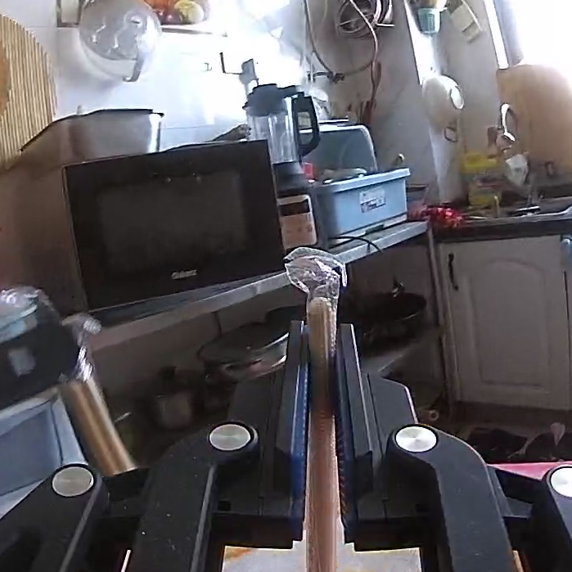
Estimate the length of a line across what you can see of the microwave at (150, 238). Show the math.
Actual size ≈ 25.4 cm
Edges: (138, 155), (160, 298)
Size in the image = √((160 - 138)² + (298 - 155)²) = 145 px
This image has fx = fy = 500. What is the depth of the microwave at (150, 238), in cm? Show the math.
Distance from the camera = focal length · actual size / size in the image = 500 · 25.4 / 145 = 87.6 cm
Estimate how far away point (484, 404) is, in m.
1.601
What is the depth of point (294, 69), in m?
1.750
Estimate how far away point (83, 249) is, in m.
0.792
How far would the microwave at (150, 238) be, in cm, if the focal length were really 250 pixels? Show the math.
Distance from the camera = focal length · actual size / size in the image = 250 · 25.4 / 145 = 43.8 cm
